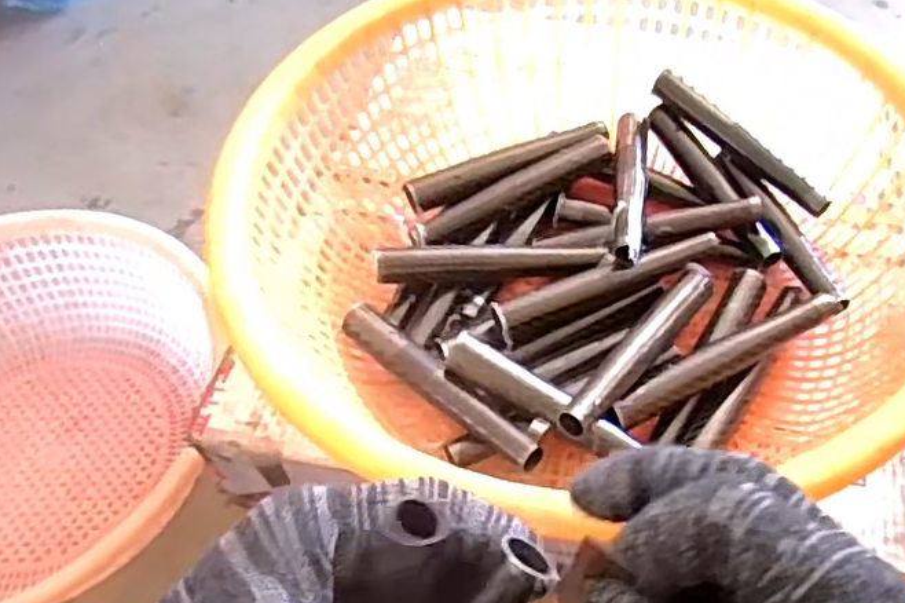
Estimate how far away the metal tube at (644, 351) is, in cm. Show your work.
Edge pixels: (708, 270), (564, 431)
Real span ≈ 12.5 cm
Span in pixels = √((708 - 564)² + (431 - 270)²) = 216 px
Focal length ≈ 840 px
Distance = focal length · real span / span in pixels = 840 · 12.5 / 216 = 48.6 cm
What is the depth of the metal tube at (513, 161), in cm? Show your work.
Edge pixels: (408, 200), (607, 129)
Real span ≈ 14.3 cm
Span in pixels = √((607 - 408)² + (200 - 129)²) = 211 px
Distance = focal length · real span / span in pixels = 840 · 14.3 / 211 = 56.9 cm
